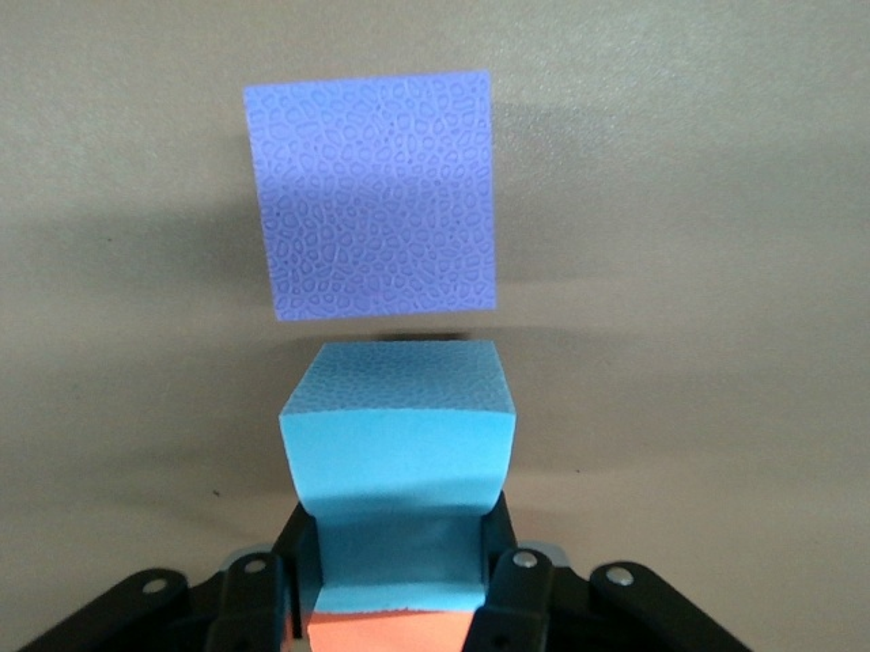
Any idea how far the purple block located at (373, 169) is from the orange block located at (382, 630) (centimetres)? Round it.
15 centimetres
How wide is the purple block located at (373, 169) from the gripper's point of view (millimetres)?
58 millimetres
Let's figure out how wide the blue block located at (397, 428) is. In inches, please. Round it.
2 inches
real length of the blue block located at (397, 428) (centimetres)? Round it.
8 centimetres
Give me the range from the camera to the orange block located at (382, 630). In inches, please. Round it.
7 inches
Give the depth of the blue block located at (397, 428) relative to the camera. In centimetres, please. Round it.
13 centimetres
